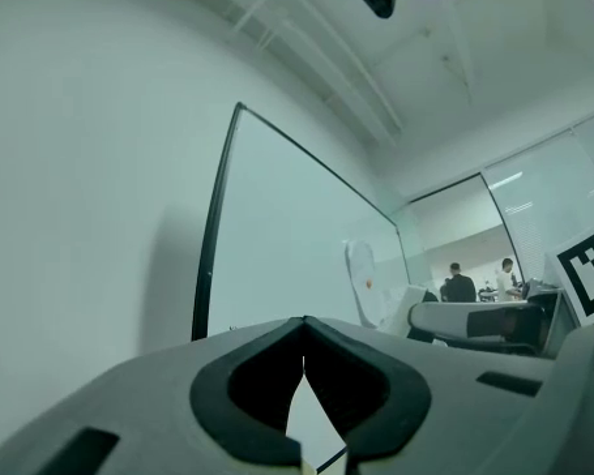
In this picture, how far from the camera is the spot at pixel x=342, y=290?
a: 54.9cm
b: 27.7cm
a
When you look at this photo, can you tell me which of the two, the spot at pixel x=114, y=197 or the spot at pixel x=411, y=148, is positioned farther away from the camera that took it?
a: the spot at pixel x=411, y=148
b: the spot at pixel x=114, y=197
a
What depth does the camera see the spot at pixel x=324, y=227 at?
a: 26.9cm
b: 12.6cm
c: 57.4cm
c
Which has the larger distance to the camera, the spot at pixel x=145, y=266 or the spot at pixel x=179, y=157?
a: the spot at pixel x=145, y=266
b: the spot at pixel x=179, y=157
b
